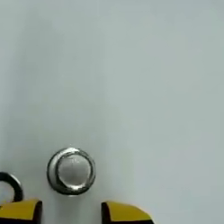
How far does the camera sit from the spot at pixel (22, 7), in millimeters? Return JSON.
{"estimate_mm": 185}

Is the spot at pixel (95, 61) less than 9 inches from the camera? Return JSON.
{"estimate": true}

